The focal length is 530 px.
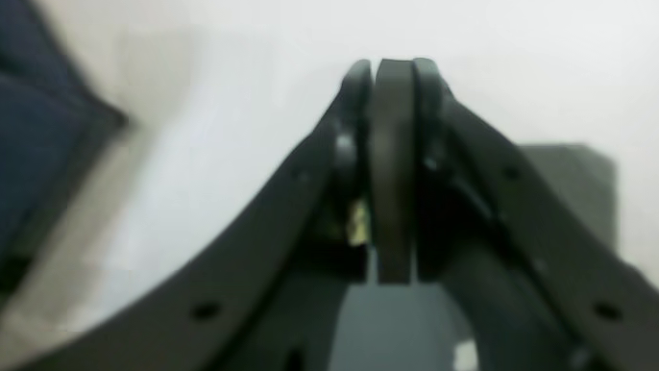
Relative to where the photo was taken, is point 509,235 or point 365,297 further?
point 365,297

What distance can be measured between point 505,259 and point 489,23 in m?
0.060

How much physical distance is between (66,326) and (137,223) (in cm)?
4.1

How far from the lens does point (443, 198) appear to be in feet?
0.297

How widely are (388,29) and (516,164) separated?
0.053 meters

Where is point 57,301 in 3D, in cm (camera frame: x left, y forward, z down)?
(7.7, 17.8, 3.3)

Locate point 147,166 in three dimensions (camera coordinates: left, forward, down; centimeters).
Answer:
(4.8, 15.7, -0.6)

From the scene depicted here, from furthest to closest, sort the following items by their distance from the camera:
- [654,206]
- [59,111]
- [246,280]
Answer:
[59,111], [654,206], [246,280]

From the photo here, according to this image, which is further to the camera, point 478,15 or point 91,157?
point 91,157

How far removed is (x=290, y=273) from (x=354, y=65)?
0.200 ft

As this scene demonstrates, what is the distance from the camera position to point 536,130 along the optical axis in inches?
4.27

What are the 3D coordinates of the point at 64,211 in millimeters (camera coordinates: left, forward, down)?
(74, 171, 6)

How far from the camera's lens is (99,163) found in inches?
6.42

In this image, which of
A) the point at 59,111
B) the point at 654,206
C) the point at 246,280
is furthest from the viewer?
the point at 59,111

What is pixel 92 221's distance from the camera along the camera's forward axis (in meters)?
0.168

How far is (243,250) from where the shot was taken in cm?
7.2

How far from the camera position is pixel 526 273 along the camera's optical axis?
0.064m

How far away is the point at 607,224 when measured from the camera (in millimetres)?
106

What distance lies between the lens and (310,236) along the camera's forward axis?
0.250 ft

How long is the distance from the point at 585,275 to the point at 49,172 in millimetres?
141

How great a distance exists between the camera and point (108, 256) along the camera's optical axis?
6.58 inches

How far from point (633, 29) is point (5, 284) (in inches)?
7.46

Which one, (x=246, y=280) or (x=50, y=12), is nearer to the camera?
(x=246, y=280)
